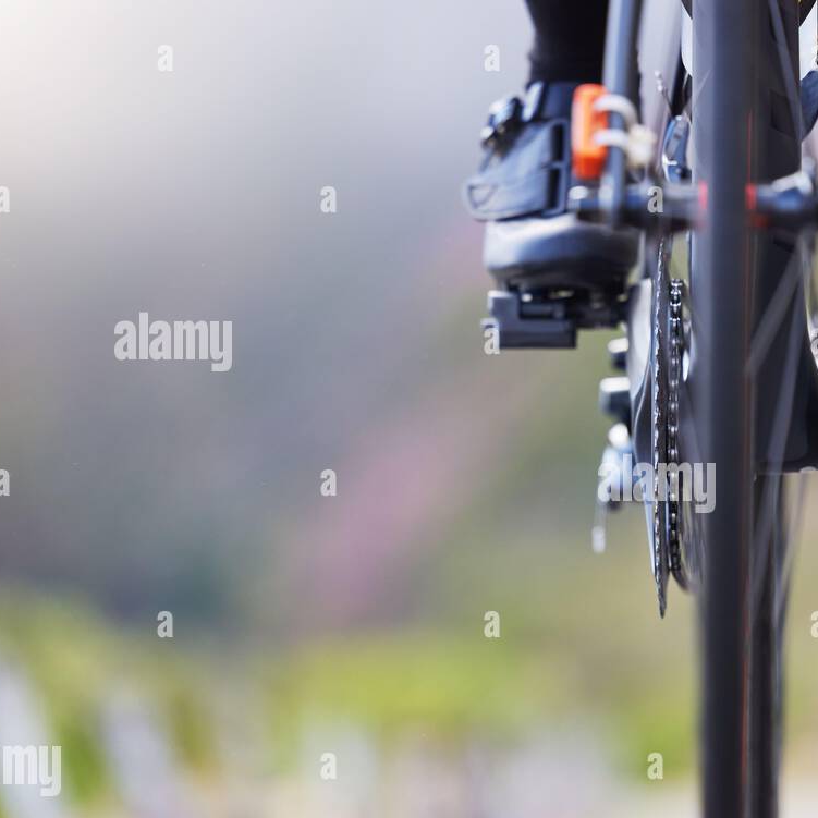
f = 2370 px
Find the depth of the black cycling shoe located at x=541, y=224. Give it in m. Roughly 1.364 metres.
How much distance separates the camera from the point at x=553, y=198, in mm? That's 1369 millimetres.
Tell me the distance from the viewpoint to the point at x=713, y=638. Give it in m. 1.082 metres from the camera.
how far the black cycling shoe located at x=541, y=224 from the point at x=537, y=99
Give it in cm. I get 8.8 centimetres.
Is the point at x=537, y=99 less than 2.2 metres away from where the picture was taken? yes
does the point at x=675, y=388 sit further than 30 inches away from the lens yes
